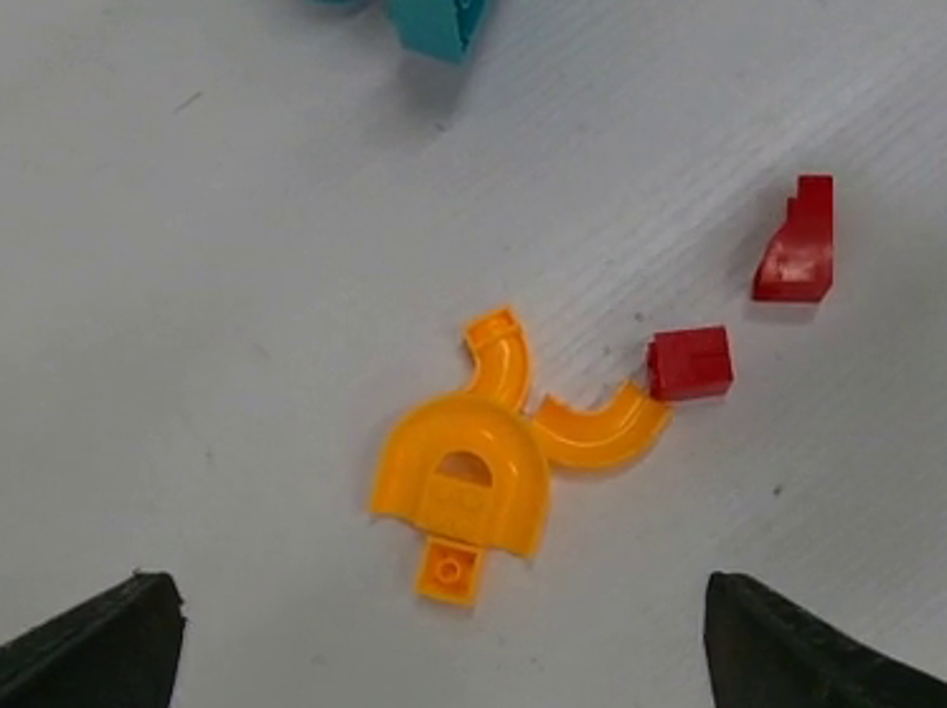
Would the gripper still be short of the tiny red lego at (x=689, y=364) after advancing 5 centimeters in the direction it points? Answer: yes
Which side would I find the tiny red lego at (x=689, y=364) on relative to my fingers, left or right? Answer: right
